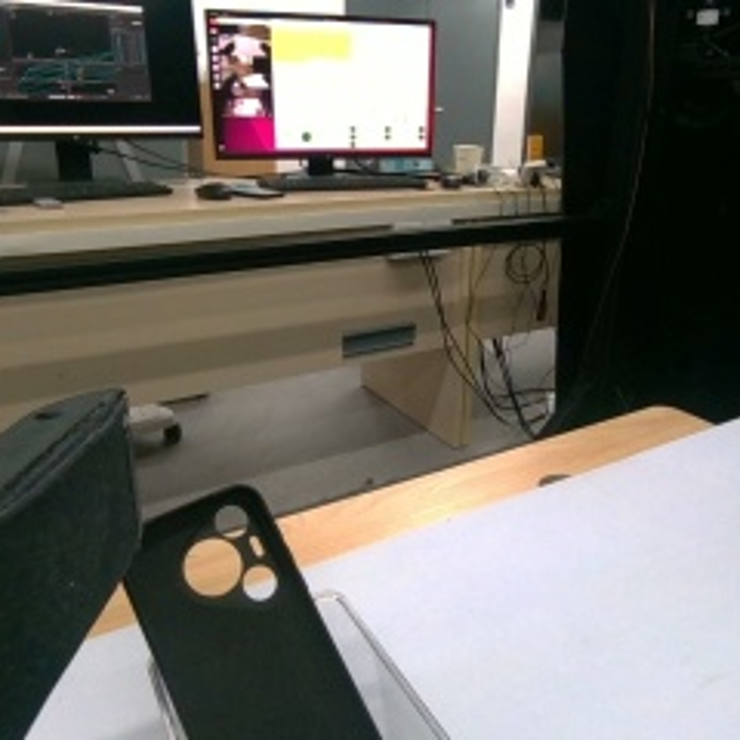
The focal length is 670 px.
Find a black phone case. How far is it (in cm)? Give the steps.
Position in the image: (248, 655)
Edges: (164, 679), (313, 605)
Size in the image = sqrt((313 - 164)**2 + (679 - 605)**2) = 166 px
Actual size ~ 7.7 cm
Depth = focal length * actual size / size in the image = 670 * 7.7 / 166 = 31.1 cm
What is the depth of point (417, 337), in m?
1.801
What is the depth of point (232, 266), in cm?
113.5
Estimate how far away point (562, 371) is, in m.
1.730
